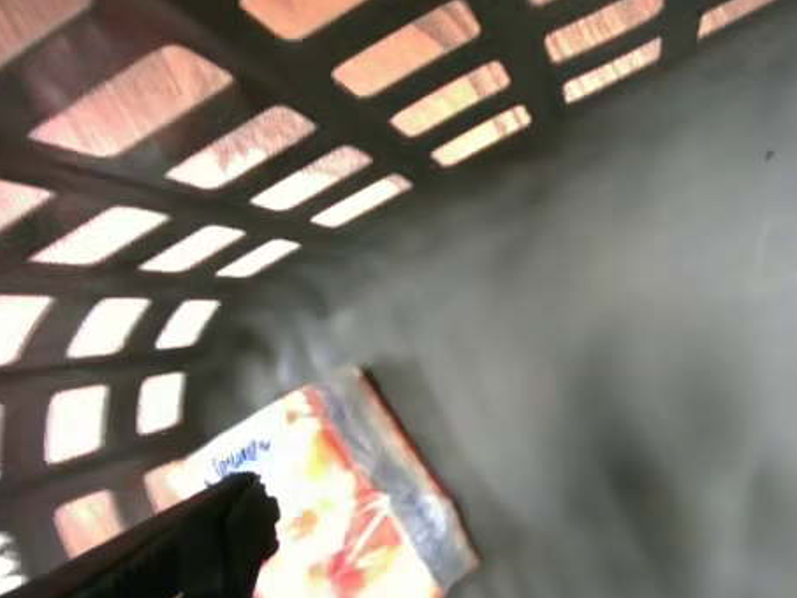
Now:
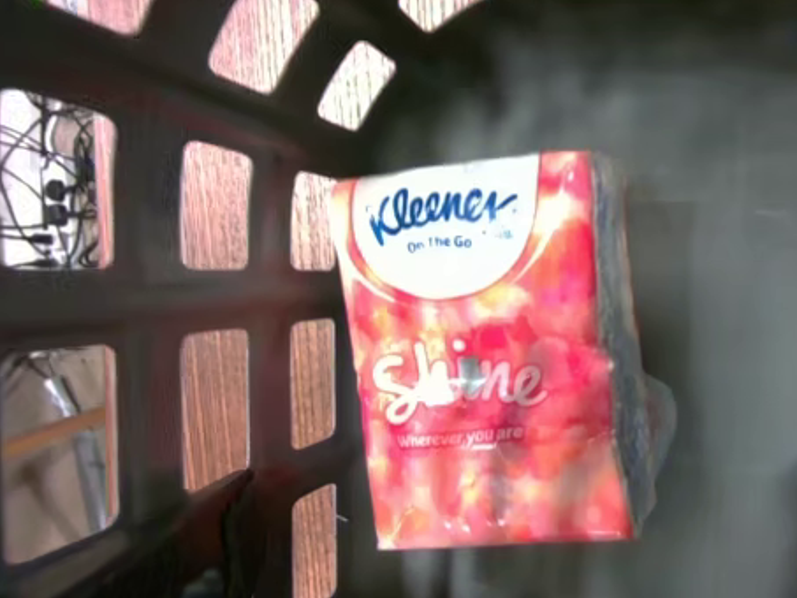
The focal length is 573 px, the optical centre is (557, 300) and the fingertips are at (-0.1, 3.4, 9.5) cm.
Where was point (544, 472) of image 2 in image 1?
[371, 589]
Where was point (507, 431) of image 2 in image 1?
[339, 572]
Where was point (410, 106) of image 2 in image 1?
[210, 385]
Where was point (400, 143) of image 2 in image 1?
[215, 409]
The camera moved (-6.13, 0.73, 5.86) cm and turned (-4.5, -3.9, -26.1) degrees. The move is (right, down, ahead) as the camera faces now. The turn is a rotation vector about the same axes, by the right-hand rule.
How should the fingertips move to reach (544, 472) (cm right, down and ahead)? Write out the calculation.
Match in image 1: (371, 589)
Lens distortion: small
With the camera's turn undone = (371, 589) rotated by (4.5, 3.9, 26.1) degrees = (325, 434)
Shift in x = 325 - 544 = -219 px
Pixels from centre = 325 - 557 = -232 px
Depth = (focal length · move right - pixels from centre · move ahead) / shift = (573 · (-6.13) - (-232) · 5.86) / (-219) = (-3512.49 - (-1359.52)) / (-219) = -2152.97 / (-219) = 9.8 cm
Right of the camera = (x - centre x) · depth / focal length = (544 - 557) · 9.8 / 573 = -0.2 cm
Down from the camera = (y - centre y) · depth / focal length = (472 - 300) · 9.8 / 573 = 2.9 cm
Offset = (right, down, depth) - fingertips = (-0.2, 2.9, 9.8) - (-0.1, 3.4, 9.5) = (-0.1, -0.5, 0.3) cm
Would closing now pinch that exact spot? yes
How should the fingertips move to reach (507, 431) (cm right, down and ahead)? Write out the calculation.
Match in image 1: (339, 572)
Lens distortion: small
With the camera's turn undone = (339, 572) rotated by (4.5, 3.9, 26.1) degrees = (305, 407)
Shift in x = 305 - 507 = -202 px
Pixels from centre = 305 - 557 = -252 px
Depth = (focal length · move right - pixels from centre · move ahead) / shift = (573 · (-6.13) - (-252) · 5.86) / (-202) = (-3512.49 - (-1476.72)) / (-202) = -2035.77 / (-202) = 10.1 cm
Right of the camera = (x - centre x) · depth / focal length = (507 - 557) · 10.1 / 573 = -0.9 cm
Down from the camera = (y - centre y) · depth / focal length = (431 - 300) · 10.1 / 573 = 2.3 cm
Offset = (right, down, depth) - fingertips = (-0.9, 2.3, 10.1) - (-0.1, 3.4, 9.5) = (-0.8, -1.1, 0.6) cm
Would closing now pinch that exact spot? maybe
